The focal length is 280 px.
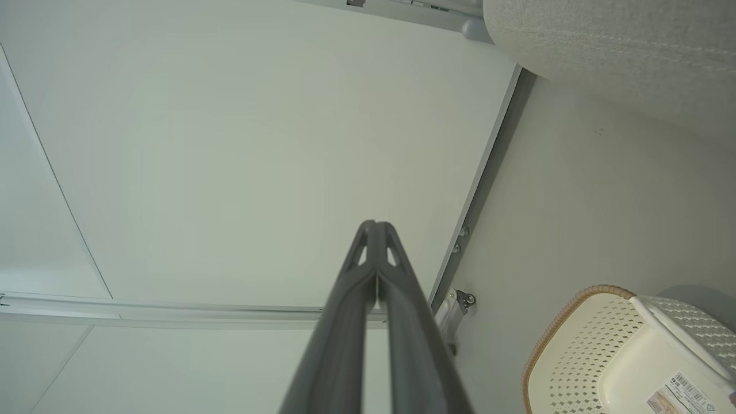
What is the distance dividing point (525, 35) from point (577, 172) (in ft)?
1.369

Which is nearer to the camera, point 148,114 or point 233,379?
point 148,114

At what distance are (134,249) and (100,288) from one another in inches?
9.69

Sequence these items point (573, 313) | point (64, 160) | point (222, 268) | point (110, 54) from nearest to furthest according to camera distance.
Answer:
1. point (573, 313)
2. point (110, 54)
3. point (64, 160)
4. point (222, 268)

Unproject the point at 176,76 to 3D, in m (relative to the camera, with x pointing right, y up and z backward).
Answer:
(-0.437, 0.299, -0.632)

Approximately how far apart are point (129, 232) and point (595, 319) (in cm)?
113.9

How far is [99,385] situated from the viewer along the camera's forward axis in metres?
0.725

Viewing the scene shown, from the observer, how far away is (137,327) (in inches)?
34.91

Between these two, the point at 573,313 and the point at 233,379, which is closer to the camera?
the point at 573,313

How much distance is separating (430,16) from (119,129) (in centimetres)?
78.9

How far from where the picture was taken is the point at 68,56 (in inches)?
23.04

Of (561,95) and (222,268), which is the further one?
(222,268)

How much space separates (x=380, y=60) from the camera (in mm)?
655

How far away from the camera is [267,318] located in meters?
0.983

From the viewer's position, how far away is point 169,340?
2.844ft

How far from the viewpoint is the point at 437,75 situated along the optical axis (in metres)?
0.681

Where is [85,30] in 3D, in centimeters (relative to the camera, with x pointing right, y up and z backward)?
(-60.3, 37.7, -56.7)

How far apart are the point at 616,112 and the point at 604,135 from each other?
45 millimetres

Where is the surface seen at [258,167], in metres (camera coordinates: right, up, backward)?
(-0.295, 0.107, -0.764)

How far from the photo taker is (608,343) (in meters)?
0.427

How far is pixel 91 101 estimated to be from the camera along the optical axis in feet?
2.092

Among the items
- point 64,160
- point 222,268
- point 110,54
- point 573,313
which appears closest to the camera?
point 573,313

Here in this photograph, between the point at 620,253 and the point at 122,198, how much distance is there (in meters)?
1.171
